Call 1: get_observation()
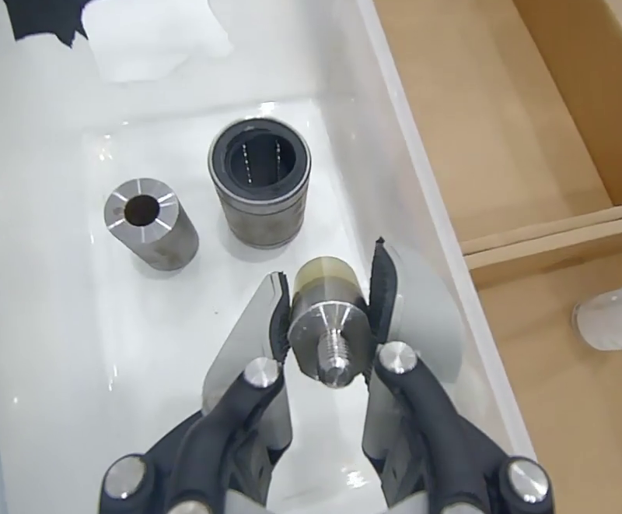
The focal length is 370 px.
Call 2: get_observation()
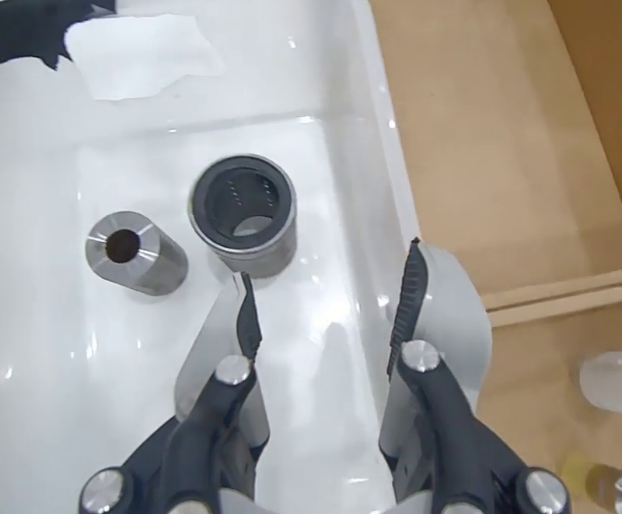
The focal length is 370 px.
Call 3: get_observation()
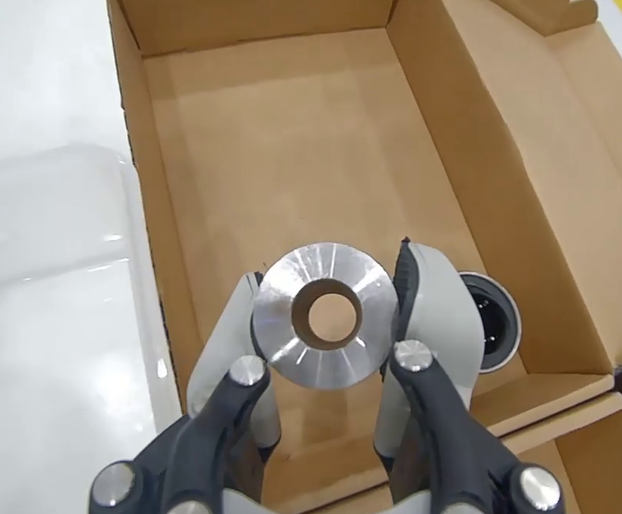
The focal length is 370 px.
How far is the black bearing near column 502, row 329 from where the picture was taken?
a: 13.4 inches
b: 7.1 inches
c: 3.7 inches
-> b: 7.1 inches
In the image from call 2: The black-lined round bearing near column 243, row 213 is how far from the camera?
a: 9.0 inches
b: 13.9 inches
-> a: 9.0 inches
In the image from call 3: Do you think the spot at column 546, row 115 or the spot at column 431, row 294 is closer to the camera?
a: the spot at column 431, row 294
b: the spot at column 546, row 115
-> a: the spot at column 431, row 294
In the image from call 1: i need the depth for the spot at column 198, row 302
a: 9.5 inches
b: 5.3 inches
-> a: 9.5 inches
